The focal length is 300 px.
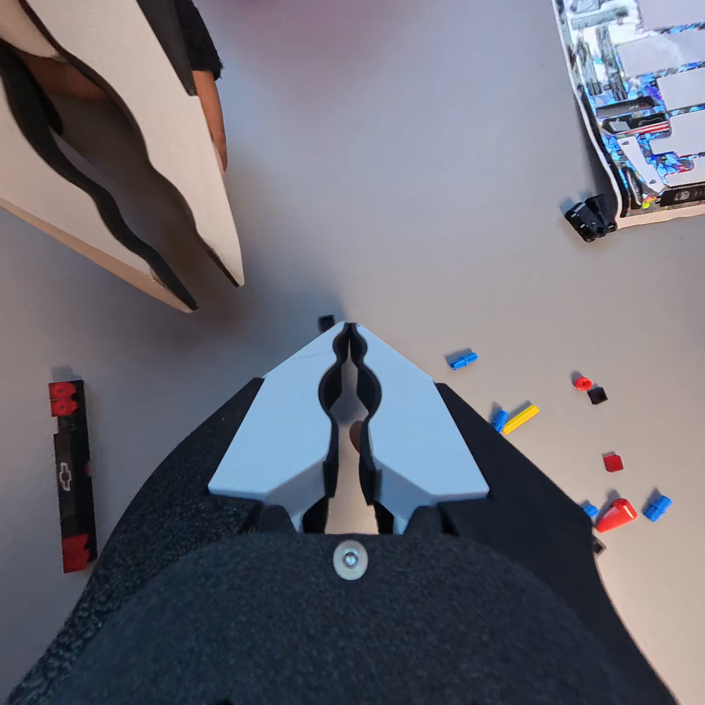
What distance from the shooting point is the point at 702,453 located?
0.174 meters

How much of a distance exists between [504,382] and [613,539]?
4.28 inches

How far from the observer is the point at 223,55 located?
162 mm

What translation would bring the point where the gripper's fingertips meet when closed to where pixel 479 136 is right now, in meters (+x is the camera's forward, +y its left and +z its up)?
(0.019, -0.074, 0.111)

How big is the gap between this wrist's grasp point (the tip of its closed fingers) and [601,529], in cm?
17.9

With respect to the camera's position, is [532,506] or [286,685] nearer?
[286,685]

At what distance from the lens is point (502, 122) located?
0.567 feet

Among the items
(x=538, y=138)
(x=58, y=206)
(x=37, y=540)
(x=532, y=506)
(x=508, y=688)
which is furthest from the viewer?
(x=538, y=138)

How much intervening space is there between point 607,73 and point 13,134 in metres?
0.285

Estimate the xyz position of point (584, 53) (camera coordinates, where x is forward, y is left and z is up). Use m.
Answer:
(0.177, -0.139, 0.179)

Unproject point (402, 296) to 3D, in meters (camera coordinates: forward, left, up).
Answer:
(0.165, -0.028, 0.031)

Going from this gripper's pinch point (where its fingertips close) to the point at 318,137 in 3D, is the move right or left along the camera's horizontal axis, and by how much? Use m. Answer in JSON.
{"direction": "left", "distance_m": 0.019}

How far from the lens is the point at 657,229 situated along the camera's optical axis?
0.583 feet

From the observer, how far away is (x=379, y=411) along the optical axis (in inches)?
3.30

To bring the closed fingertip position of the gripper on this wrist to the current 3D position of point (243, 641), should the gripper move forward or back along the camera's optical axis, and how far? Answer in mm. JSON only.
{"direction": "back", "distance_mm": 112}

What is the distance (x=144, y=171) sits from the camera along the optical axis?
0.514 feet

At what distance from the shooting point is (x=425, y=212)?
16.8 cm

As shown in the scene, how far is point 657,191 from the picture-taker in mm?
167

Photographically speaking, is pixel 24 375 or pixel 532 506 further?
pixel 24 375

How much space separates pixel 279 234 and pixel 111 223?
0.247 ft

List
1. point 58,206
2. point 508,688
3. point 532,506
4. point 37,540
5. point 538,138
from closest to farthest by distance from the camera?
point 508,688, point 532,506, point 58,206, point 37,540, point 538,138

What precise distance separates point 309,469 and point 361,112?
19.0 cm

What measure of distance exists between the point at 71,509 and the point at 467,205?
255 millimetres

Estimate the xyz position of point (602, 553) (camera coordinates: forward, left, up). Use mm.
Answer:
(167, -141, -113)

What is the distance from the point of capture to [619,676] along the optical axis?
39mm

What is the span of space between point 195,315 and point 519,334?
17.9 centimetres
